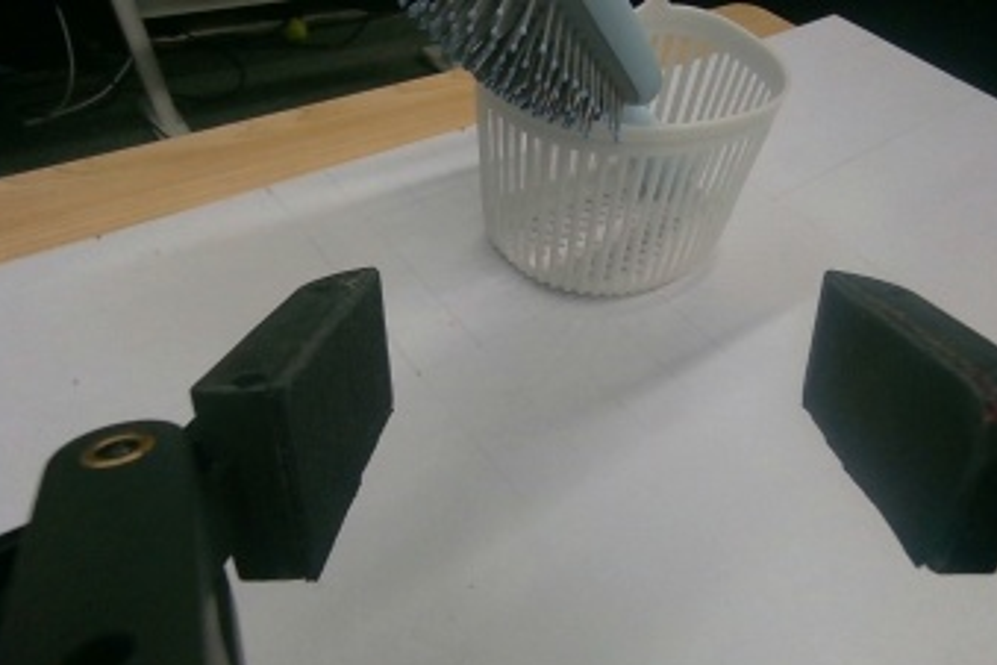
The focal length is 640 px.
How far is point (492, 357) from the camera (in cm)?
27.6
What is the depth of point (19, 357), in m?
0.25
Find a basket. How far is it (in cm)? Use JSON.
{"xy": [607, 210], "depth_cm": 26.3}
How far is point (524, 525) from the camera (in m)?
0.23
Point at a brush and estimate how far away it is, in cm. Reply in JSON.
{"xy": [560, 57], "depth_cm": 18.9}
